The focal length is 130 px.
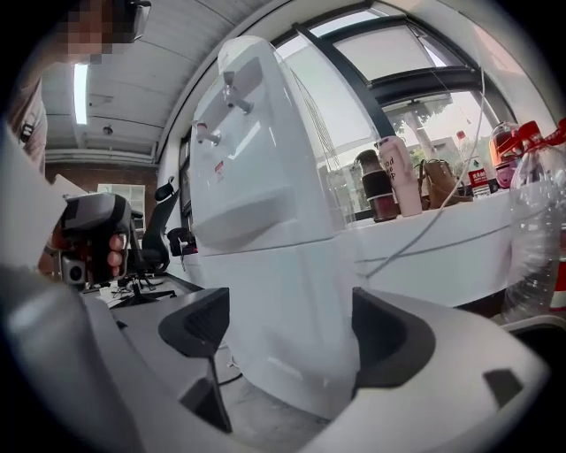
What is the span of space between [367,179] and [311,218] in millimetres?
376

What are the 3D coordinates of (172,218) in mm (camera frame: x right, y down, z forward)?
(-1827, -77, 1762)

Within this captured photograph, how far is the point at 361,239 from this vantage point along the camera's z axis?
325mm

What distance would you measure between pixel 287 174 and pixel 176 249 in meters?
1.888

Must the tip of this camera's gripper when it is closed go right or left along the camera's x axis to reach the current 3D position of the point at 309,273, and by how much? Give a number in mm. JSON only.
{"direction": "right", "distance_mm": 30}

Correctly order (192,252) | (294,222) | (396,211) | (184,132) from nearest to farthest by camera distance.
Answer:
1. (294,222)
2. (396,211)
3. (192,252)
4. (184,132)

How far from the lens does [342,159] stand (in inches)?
25.45

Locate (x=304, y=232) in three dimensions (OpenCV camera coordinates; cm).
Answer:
(1.7, 0.8, 12.2)

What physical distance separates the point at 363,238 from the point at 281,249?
0.910 ft

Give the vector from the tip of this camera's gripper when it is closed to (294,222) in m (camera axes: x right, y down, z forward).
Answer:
(0.014, -0.054, 0.021)

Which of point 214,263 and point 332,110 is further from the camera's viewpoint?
point 332,110

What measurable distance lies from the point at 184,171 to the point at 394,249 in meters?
2.773

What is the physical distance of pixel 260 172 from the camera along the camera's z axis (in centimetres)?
17.8

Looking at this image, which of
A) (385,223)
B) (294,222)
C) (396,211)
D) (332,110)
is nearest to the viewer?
(294,222)

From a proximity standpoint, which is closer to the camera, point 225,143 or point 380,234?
point 225,143

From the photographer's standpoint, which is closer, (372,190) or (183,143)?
(372,190)

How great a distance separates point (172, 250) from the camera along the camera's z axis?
55.16 inches

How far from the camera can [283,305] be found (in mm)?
145

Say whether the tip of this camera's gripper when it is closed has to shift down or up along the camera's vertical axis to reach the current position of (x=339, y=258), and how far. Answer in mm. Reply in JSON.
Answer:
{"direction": "up", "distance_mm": 22}

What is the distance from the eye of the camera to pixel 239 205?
5.23 inches

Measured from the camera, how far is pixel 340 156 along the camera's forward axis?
0.652m

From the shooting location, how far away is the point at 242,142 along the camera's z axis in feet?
0.669

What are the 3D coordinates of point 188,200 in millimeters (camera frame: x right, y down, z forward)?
(-1558, -374, 1851)

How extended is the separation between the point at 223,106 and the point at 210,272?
356 millimetres

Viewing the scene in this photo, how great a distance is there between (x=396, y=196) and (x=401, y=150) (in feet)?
0.457

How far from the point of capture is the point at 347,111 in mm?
585

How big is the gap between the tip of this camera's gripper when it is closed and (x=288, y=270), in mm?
31
